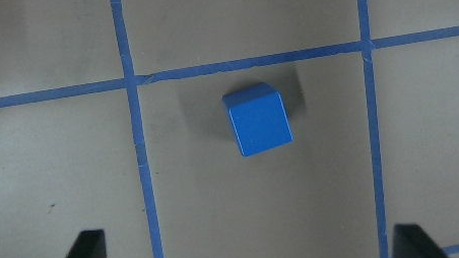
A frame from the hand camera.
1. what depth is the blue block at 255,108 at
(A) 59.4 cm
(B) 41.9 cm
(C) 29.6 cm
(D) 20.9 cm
B
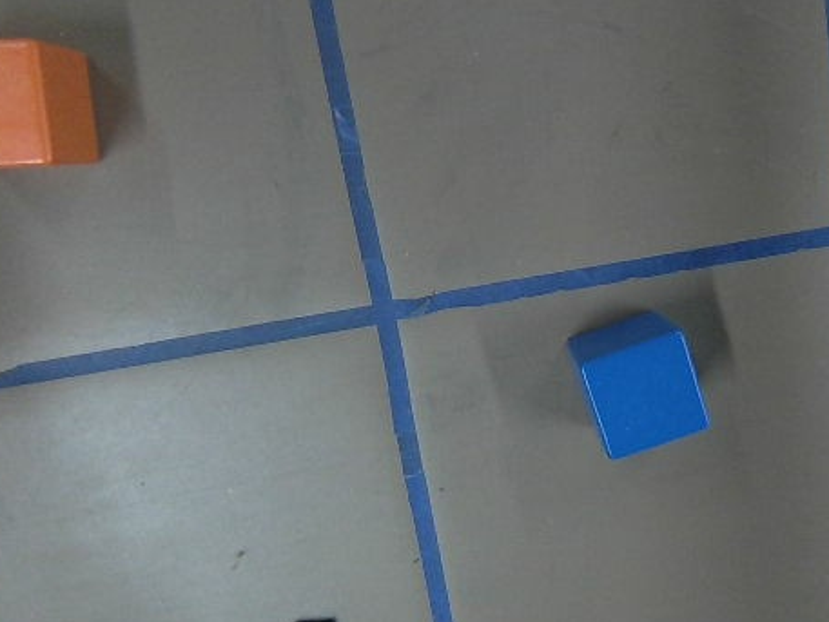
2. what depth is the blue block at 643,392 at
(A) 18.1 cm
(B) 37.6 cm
B
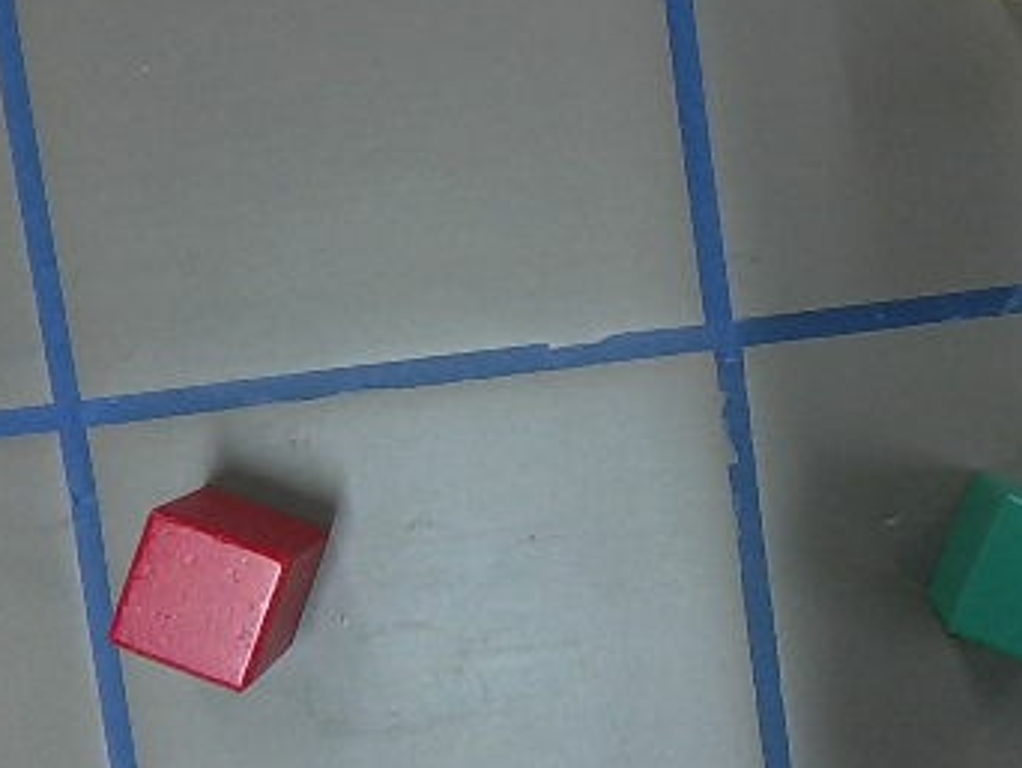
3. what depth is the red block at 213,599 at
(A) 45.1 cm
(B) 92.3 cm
A
